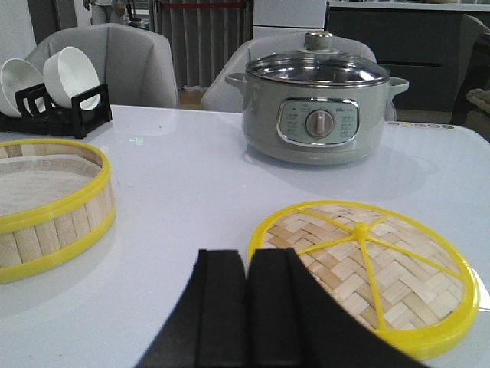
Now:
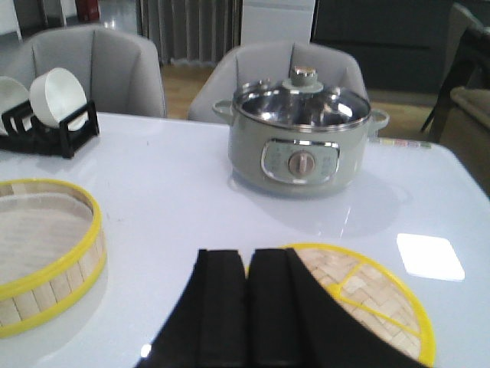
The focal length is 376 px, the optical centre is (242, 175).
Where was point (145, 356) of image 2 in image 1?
on the gripper
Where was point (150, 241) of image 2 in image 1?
[162, 202]
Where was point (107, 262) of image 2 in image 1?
[116, 219]
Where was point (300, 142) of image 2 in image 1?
[317, 99]
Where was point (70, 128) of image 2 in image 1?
[82, 107]
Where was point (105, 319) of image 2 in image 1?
[112, 267]
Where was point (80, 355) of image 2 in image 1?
[84, 298]
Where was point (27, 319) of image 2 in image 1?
[28, 262]
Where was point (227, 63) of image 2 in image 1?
[240, 55]
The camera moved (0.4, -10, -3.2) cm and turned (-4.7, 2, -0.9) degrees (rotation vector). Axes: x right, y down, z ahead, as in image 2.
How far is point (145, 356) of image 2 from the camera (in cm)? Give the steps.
Same point in image 1: it moves with the camera, so can't triangulate
Estimated depth: about 7.0 cm
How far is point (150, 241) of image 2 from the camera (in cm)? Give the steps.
Same point in image 1: (162, 202)
Lens distortion: small
Corrected for the turn = (162, 202) rotated by (4.7, -2, 0.9) degrees = (148, 170)
Shift in y = 170 - 241 = -71 px
Pixels from centre = 170 - 175 = -5 px
Depth = (focal length * move down - pixels from centre * move ahead) / shift = (376 * (-10) - (-5) * (-3.2)) / (-71) = (-3760 - 16) / (-71) = -3776 / (-71) = 53.2 cm
